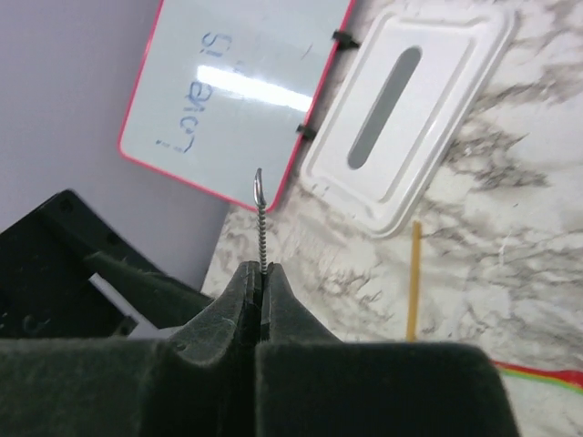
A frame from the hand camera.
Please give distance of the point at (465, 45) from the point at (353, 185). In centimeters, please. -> 20.5 centimeters
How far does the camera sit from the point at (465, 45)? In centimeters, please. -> 45.0 centimeters
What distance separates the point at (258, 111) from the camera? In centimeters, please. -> 63.5 centimeters
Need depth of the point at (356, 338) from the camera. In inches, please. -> 19.1 inches
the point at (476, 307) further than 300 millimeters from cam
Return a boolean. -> true
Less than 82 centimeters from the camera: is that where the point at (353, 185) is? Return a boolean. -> true
